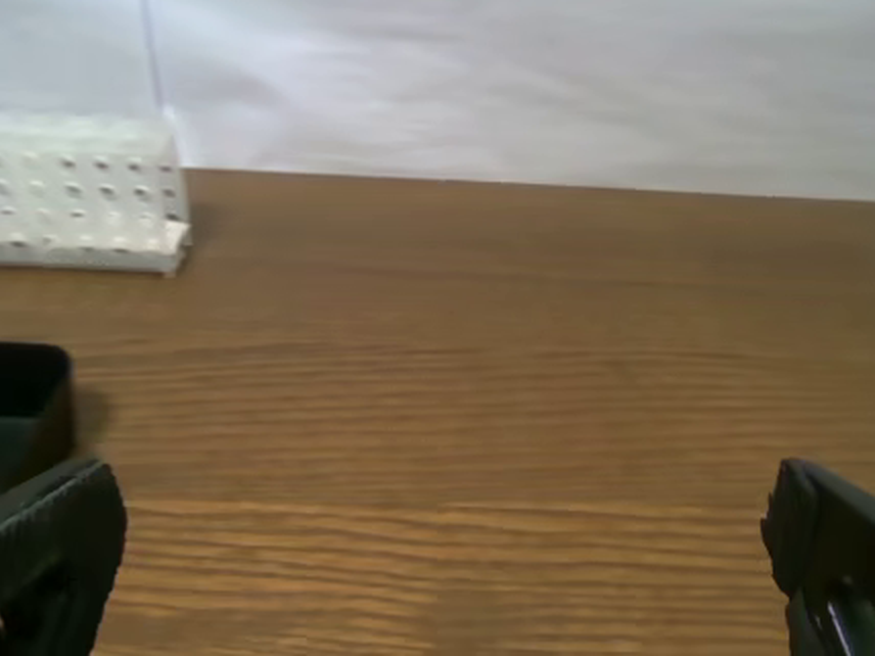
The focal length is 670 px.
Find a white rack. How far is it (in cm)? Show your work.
Location: (11, 189)
Endpoints: (20, 265), (26, 115)
Apparent span = sqrt((26 - 20)^2 + (265 - 115)^2) = 150 px
True span ≈ 9.9 cm
Distance = focal length * true span / apparent span = 670 * 9.9 / 150 = 44.2 cm
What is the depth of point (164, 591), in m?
0.265
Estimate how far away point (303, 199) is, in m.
0.576
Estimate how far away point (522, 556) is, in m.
0.291
